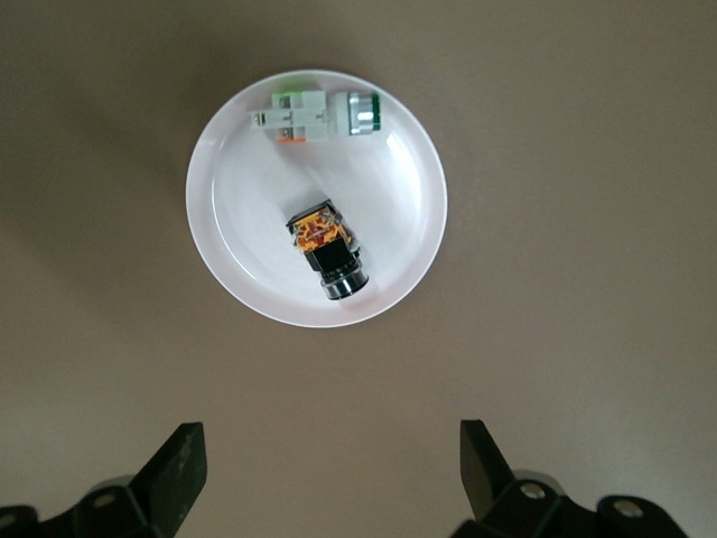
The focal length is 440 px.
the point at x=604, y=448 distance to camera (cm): 40.7
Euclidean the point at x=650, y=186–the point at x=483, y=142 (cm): 13.1
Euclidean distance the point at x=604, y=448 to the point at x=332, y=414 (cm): 26.0
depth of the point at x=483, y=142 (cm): 30.9
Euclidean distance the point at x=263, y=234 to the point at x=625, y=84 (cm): 27.7
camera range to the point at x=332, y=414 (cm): 39.1
